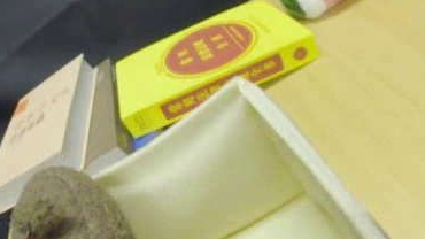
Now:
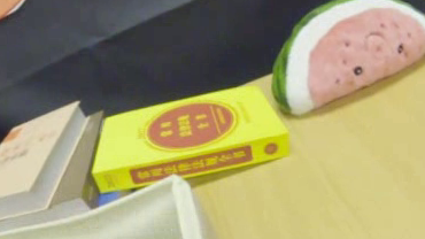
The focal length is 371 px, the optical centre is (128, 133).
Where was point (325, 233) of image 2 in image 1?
[389, 126]
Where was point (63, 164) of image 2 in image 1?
[86, 119]
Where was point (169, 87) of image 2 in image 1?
[172, 20]
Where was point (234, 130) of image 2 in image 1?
[256, 43]
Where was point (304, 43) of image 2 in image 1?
out of view
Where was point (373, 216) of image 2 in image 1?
out of view
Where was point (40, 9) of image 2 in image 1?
out of view
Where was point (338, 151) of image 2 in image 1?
[368, 46]
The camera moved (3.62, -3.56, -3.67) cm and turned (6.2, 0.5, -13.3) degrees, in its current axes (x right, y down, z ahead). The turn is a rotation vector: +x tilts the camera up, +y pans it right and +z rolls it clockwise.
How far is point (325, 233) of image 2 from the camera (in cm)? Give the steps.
In image 1: (389, 126)
Lens distortion: too large to triangulate
Depth by eye ≈ 31.3 cm
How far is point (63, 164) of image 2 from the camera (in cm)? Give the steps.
In image 1: (86, 119)
Lens distortion: too large to triangulate
Depth by eye ≈ 52.0 cm
